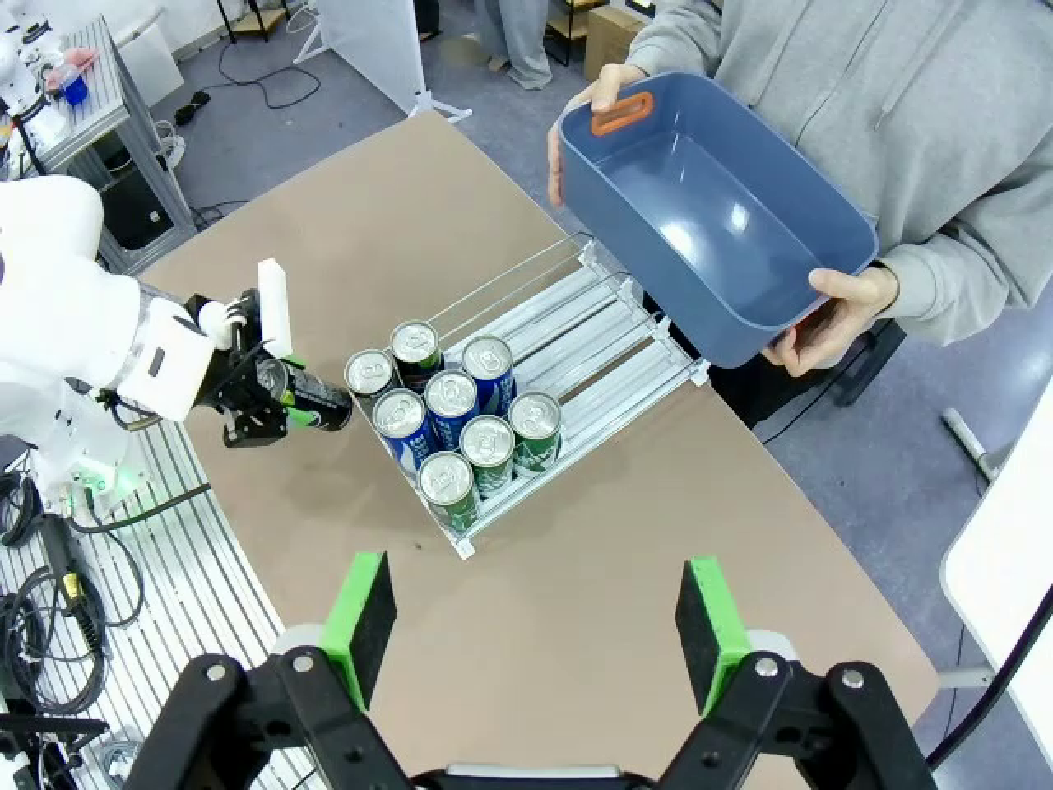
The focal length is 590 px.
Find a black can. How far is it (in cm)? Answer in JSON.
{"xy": [316, 404], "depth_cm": 56.6}
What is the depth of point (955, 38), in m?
0.336
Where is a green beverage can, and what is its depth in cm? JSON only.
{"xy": [487, 440], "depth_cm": 55.6}
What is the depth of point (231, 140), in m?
2.104
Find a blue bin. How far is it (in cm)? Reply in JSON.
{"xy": [700, 198], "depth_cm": 58.4}
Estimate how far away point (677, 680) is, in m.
0.597
